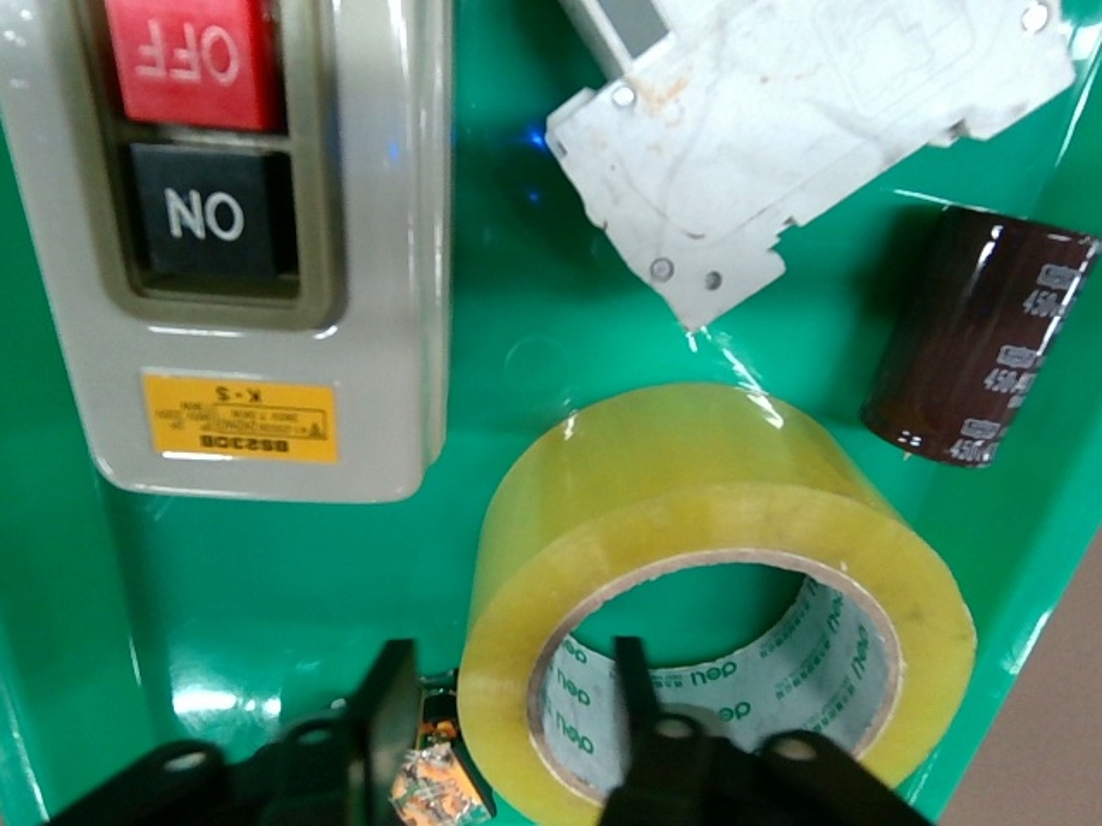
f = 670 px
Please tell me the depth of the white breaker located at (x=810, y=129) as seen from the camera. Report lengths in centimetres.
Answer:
The distance between the lens and the white breaker located at (x=810, y=129) is 10.7 centimetres.
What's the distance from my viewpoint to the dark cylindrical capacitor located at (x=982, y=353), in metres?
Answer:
The dark cylindrical capacitor located at (x=982, y=353) has a depth from the camera of 0.133 metres.
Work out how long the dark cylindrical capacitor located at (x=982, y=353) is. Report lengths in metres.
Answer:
Along its longest axis, the dark cylindrical capacitor located at (x=982, y=353) measures 0.050 metres.
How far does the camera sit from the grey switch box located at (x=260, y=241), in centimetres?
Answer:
The estimated depth of the grey switch box located at (x=260, y=241) from the camera is 9.4 centimetres.
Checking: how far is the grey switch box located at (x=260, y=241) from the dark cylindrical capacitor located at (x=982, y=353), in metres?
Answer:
The Euclidean distance from the grey switch box located at (x=260, y=241) to the dark cylindrical capacitor located at (x=982, y=353) measures 0.134 metres.
